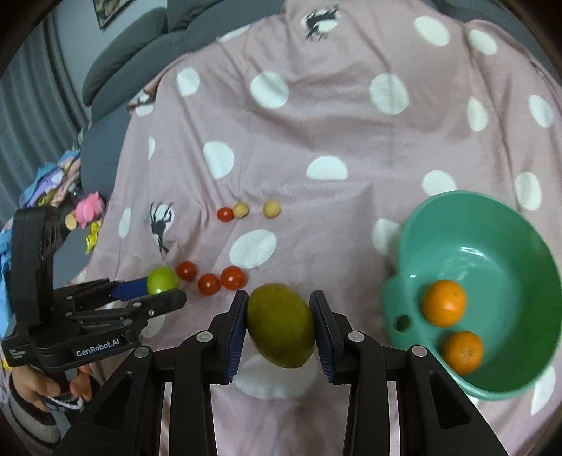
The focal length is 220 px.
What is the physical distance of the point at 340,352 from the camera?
7.2cm

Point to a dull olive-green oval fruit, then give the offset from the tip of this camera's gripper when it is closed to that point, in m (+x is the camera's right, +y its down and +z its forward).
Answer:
[280,324], offset (-0.001, 0.003, -0.034)

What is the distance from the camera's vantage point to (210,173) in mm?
367

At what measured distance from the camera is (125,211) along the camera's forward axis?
41.4 centimetres

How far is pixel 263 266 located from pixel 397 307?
184mm

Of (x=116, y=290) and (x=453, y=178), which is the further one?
(x=453, y=178)

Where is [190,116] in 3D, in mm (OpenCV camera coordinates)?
(-178, -246, 351)

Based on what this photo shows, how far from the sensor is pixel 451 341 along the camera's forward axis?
0.414 ft

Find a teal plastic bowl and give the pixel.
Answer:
(491,238)

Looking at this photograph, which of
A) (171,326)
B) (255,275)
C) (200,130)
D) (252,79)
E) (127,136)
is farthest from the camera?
(127,136)

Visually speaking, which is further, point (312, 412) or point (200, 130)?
point (200, 130)

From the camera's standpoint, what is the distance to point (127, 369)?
51 millimetres

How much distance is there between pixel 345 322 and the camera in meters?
0.091

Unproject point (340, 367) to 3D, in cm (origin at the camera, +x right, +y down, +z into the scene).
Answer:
(2.2, 4.7, 6.7)

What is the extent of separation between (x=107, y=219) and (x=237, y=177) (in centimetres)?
37.5

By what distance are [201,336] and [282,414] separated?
129 millimetres

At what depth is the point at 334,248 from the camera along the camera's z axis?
0.262 meters

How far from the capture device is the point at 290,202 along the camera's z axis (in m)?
0.337

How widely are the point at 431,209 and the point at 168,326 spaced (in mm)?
324
